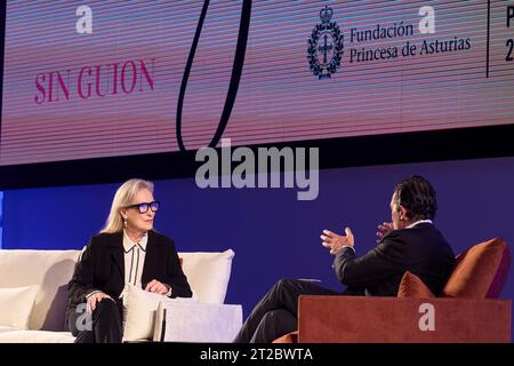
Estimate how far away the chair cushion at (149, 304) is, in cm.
940.4
